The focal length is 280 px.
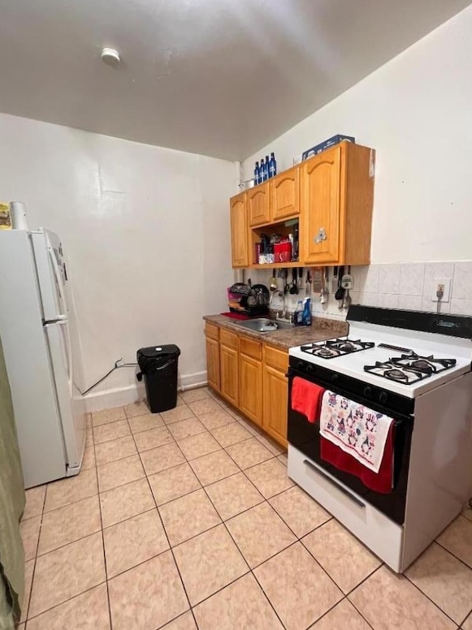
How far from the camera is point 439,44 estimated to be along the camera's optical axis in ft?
4.92

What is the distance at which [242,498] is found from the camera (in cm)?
170

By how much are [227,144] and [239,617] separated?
131 inches

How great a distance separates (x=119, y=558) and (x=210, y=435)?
1067 mm

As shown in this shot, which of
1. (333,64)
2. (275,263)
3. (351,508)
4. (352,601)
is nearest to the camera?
(352,601)

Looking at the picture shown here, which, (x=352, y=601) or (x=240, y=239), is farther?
(x=240, y=239)

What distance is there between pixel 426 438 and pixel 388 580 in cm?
66

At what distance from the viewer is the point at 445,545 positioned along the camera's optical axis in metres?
1.40

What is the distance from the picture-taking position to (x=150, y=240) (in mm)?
2884

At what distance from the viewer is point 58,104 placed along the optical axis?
210 cm

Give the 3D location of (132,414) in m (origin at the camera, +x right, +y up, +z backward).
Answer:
(-1.02, -0.97, -2.76)

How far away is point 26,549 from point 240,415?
168cm

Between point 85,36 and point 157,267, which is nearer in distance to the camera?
point 85,36

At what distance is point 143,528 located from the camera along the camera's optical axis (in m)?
1.53

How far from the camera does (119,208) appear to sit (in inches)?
107

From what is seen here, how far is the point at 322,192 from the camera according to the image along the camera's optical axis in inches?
75.7

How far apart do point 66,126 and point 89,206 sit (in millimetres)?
656

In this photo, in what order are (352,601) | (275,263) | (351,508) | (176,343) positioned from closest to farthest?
(352,601), (351,508), (275,263), (176,343)

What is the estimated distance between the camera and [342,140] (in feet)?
5.89

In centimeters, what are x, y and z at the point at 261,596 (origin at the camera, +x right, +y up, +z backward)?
(11, -120, -119)

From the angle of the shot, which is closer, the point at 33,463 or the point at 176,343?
the point at 33,463

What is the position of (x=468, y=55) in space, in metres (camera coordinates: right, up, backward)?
(1.17, 1.30, -1.41)

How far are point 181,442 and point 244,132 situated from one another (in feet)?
9.02
